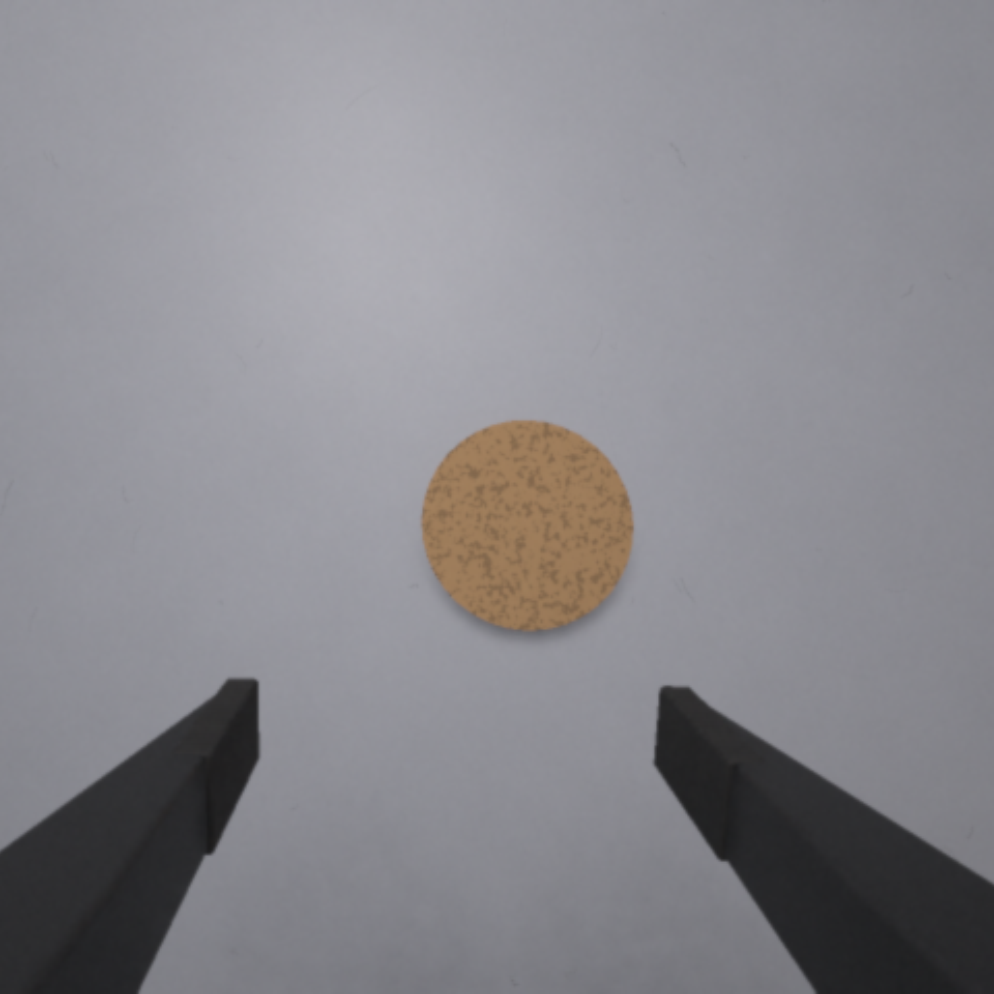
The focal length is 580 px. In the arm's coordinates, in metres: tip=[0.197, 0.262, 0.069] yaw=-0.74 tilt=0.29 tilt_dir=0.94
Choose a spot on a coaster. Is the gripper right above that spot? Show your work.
Coaster: at (527, 524)
Spot straight below the gripper: (449, 665)
Offset right in the image ≈ 0.030 m
Offset up in the image ≈ 0.056 m
Image right, in the arm's axes = (cos(yaw), sin(yaw)) = (cos(-0.74), sin(-0.74)) = (0.738, -0.674)
Image up, in the arm's axes = (-sin(yaw), cos(yaw)) = (0.674, 0.738)
Move = offset right × image right + offset up × image up = 0.030 × (0.738, -0.674) + 0.056 × (0.674, 0.738) = (0.060, 0.021) m
Goal = tip + move = (0.197, 0.262) + (0.060, 0.021) = (0.257, 0.283) m
Length of the move = √(0.060² + 0.021²) = 0.064 m
Lined up (within 0.02 m)? 0.064 ≥ 0.02, so no
